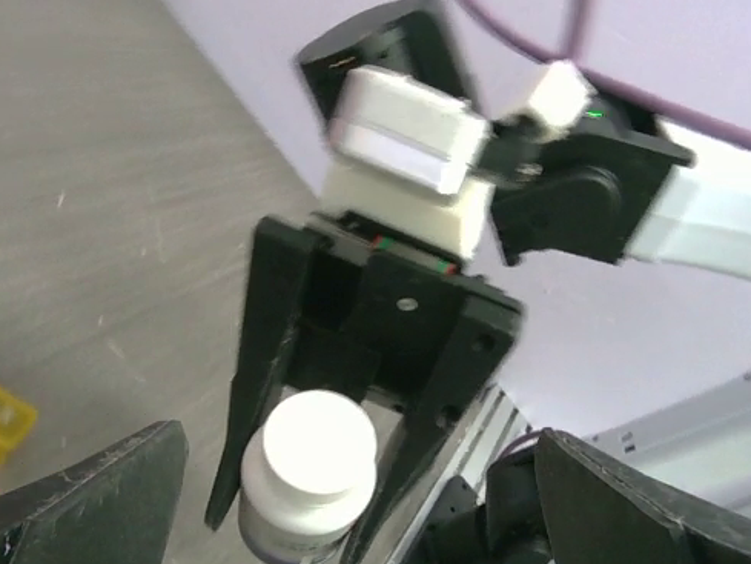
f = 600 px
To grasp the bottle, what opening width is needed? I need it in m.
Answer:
0.047
